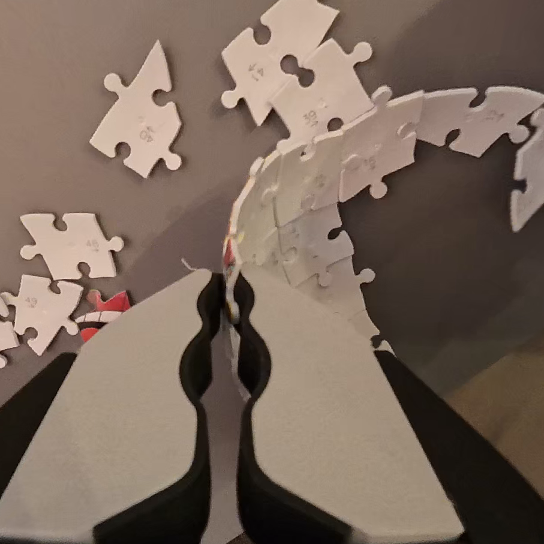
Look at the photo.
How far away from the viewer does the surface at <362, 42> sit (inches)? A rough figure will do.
6 in.
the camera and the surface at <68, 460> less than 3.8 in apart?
Yes.
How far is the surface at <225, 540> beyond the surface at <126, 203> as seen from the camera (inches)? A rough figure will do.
3 in.
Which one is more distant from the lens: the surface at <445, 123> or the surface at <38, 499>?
The surface at <445, 123>.
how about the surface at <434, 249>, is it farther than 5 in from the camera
Yes.
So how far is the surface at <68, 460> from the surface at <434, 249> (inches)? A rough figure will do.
6 in.
